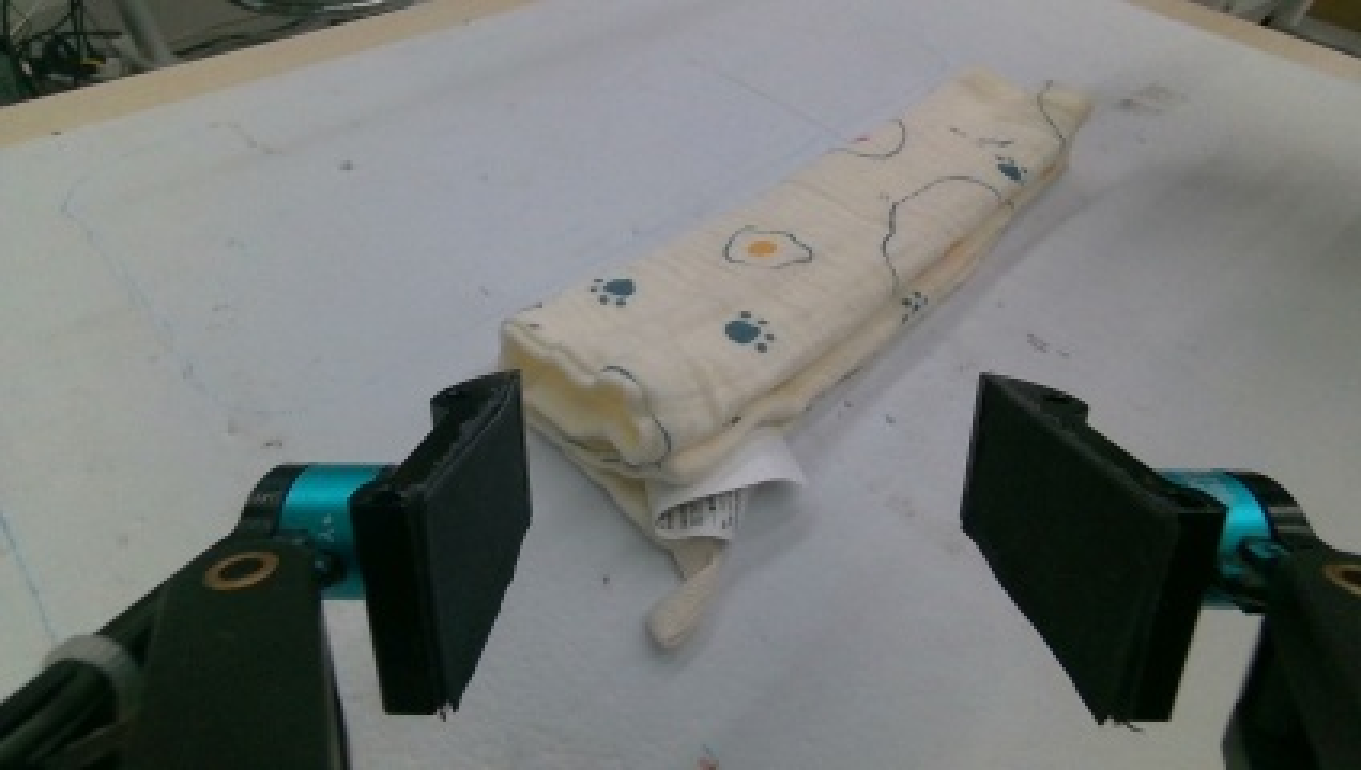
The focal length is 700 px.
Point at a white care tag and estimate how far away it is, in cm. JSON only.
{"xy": [698, 508], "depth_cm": 18.6}
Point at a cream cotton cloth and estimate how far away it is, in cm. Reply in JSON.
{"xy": [682, 354], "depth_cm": 18.7}
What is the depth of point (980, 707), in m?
0.17
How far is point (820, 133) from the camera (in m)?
0.34
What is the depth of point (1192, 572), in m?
0.07
